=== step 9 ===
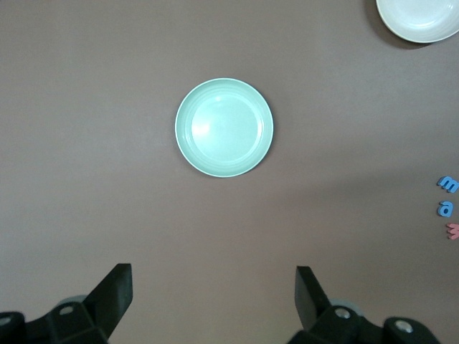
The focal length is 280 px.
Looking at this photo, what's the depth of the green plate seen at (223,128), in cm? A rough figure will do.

Approximately 58 cm.

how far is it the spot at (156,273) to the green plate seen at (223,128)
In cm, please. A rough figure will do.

Approximately 36 cm.

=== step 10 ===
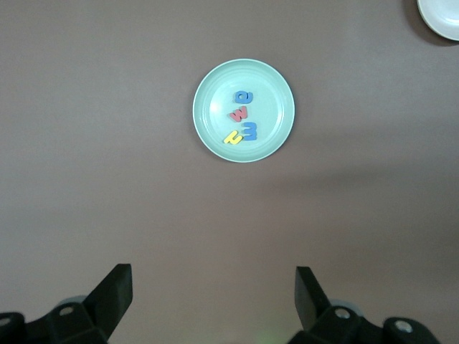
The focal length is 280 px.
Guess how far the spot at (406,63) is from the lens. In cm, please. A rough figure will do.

Approximately 55 cm.

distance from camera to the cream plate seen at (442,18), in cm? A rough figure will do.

Approximately 52 cm.

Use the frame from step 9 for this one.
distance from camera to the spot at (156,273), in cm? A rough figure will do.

Approximately 64 cm.

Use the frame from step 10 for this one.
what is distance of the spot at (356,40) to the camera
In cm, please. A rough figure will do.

Approximately 54 cm.

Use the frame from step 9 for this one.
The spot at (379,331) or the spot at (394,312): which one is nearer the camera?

The spot at (379,331).

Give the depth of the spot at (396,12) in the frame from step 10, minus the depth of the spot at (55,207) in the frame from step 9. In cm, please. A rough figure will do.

-9 cm.

